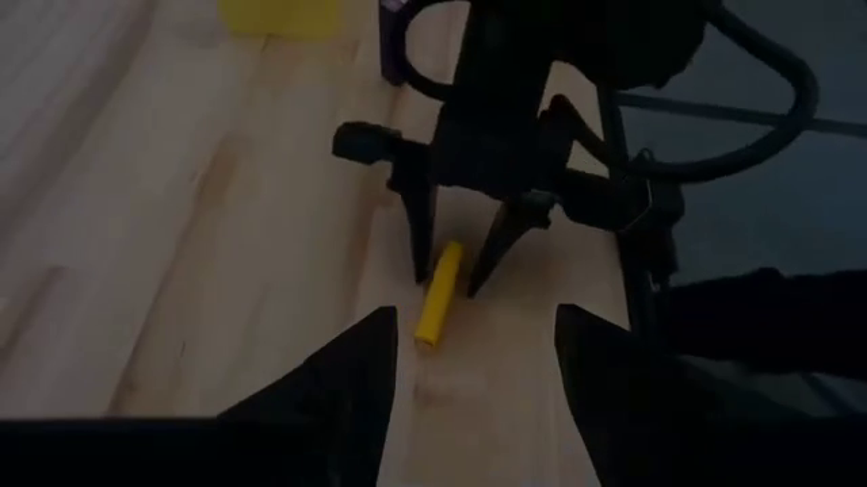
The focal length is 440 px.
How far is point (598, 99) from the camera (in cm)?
43.4
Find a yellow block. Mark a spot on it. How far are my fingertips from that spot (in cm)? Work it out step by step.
Where the fingertips would meet: at (477, 324), depth ~ 11.0 cm
Yellow block: at (440, 291), depth ~ 29.9 cm
Ahead = object depth - fingertip depth = 29.9 - 11.0 = 18.9 cm
Right of the fingertips ~ -0.7 cm
Down from the fingertips ~ 1.1 cm
Distance = sqrt(ahead**2 + right**2 + down**2) = sqrt(18.9**2 + (-0.7)**2 + 1.1**2) = 18.9 cm
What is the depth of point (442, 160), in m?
0.235
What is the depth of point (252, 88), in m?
0.404
